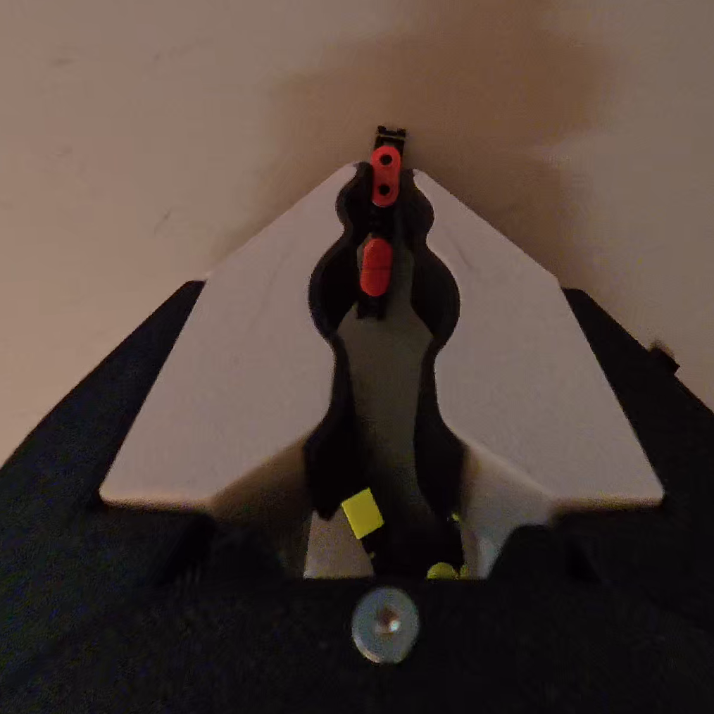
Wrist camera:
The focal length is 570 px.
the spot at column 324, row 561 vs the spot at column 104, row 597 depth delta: 10.5 cm.
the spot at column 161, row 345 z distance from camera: 8.8 cm.
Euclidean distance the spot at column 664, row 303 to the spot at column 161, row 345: 14.6 cm.
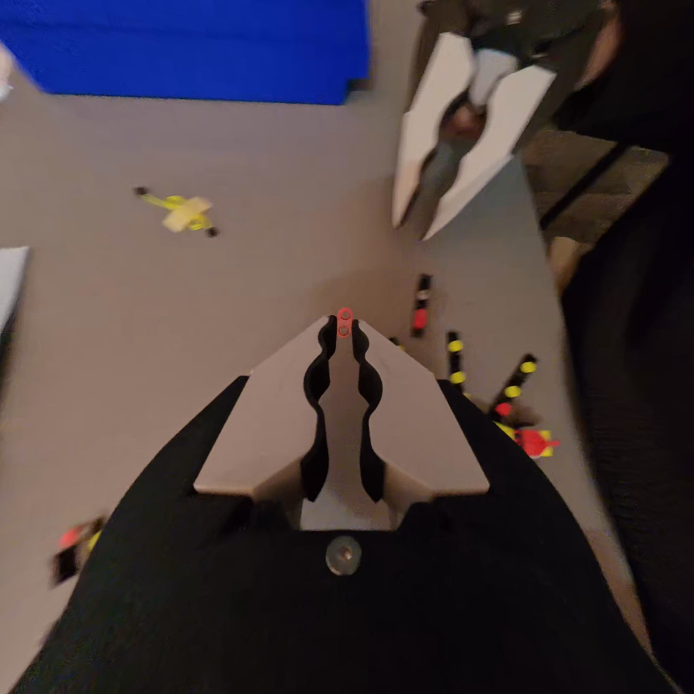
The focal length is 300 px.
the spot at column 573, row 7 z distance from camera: 15.3 cm.
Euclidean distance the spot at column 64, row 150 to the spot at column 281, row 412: 33.1 cm.
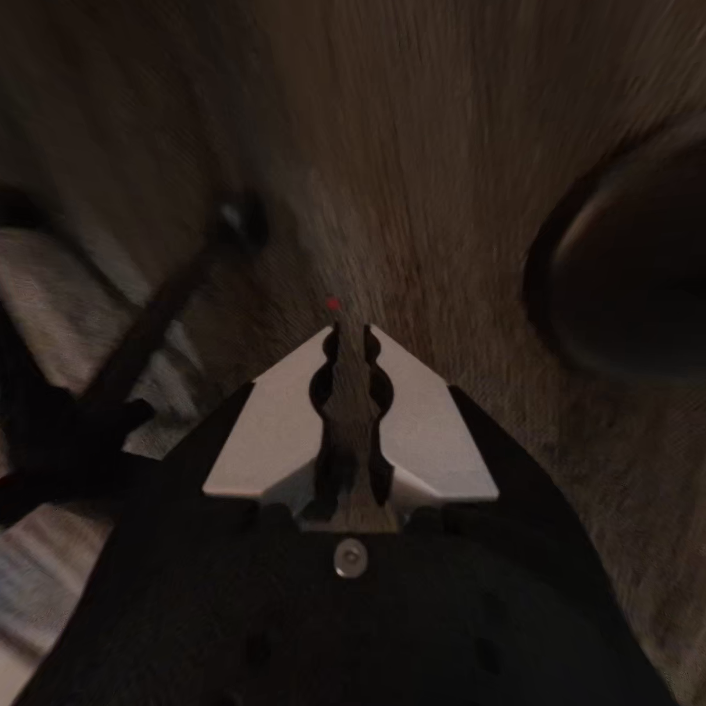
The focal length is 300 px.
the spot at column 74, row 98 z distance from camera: 35.8 cm.
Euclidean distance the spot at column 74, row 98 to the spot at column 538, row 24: 50.1 cm.
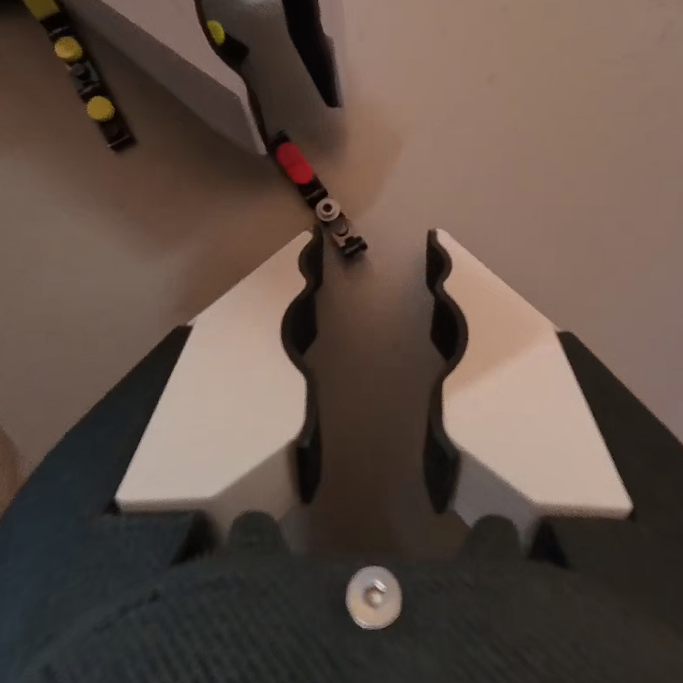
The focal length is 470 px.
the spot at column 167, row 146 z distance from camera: 16.1 cm.
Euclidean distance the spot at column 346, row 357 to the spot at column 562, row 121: 11.7 cm.
